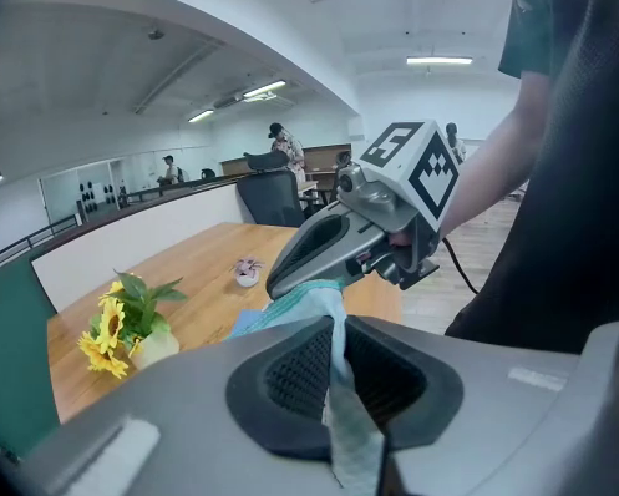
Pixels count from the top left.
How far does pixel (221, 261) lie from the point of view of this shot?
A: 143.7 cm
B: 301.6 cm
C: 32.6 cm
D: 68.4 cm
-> D
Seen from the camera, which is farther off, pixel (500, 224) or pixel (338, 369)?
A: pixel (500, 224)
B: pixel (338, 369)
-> A
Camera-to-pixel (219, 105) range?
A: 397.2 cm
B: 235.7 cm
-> A
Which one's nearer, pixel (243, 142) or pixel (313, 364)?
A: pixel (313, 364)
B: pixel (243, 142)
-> A
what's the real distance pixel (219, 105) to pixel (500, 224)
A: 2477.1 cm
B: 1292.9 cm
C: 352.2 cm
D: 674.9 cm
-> D
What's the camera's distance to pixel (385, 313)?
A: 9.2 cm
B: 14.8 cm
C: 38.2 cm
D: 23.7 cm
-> C
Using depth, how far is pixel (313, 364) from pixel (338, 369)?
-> 2.5 cm
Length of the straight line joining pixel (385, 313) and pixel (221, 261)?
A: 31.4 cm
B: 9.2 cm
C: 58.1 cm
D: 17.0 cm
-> C
